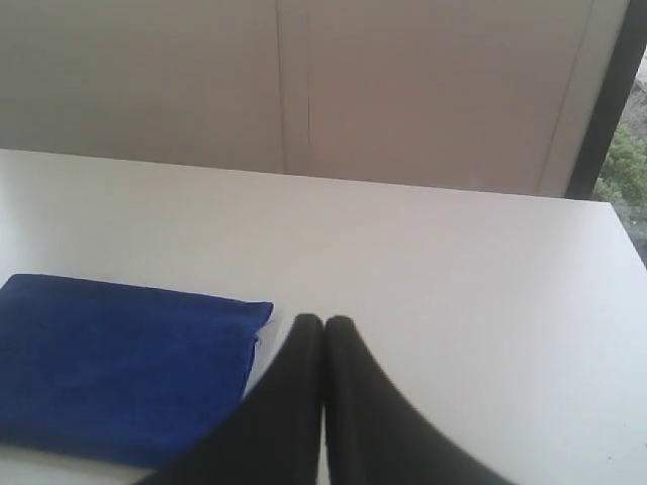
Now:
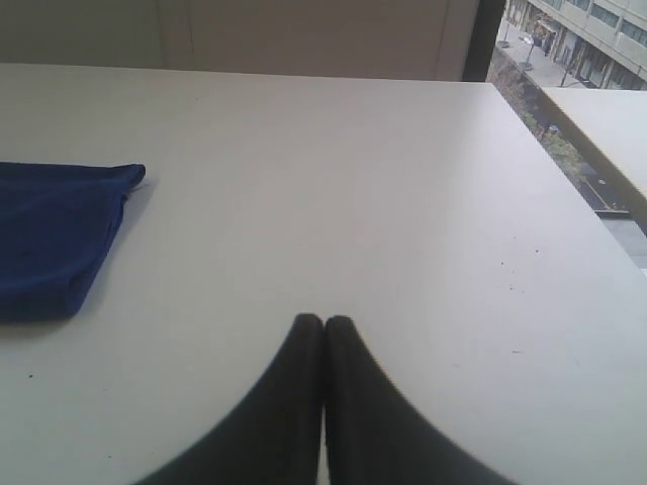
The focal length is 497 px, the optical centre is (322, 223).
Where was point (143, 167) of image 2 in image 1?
[271, 305]
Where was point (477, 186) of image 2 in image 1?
[591, 351]
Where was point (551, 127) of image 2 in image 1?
out of view
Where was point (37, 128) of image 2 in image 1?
[185, 245]
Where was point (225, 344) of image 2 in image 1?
out of view
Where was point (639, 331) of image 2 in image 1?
out of view
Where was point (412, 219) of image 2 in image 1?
[521, 390]
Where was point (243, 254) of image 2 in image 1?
hidden
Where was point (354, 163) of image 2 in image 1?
[464, 307]
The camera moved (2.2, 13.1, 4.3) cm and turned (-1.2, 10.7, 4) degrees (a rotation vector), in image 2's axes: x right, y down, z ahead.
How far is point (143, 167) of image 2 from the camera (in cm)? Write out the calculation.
Same point in image 1: (271, 305)
Lens distortion: small
With the camera's turn undone = (271, 305) rotated by (1.2, -10.7, -4) degrees = (180, 304)
Disparity in y = 304 - 167 = 137 px
Pixels from centre = 304 - 223 = 81 px
Depth = (focal length · move down - pixels from centre · move ahead) / disparity = (497 · 13.1 - 81 · 4.3) / 137 = (6510.7 - 348.3) / 137 = 6162.4 / 137 = 45.0 cm
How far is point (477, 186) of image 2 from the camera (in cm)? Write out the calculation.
Same point in image 1: (591, 351)
Lens distortion: small
With the camera's turn undone = (591, 351) rotated by (1.2, -10.7, -4) degrees = (487, 316)
Disparity in y = 316 - 186 = 130 px
Pixels from centre = 316 - 223 = 93 px
Depth = (focal length · move down - pixels from centre · move ahead) / disparity = (497 · 13.1 - 93 · 4.3) / 130 = (6510.7 - 399.9) / 130 = 6110.8 / 130 = 47.0 cm
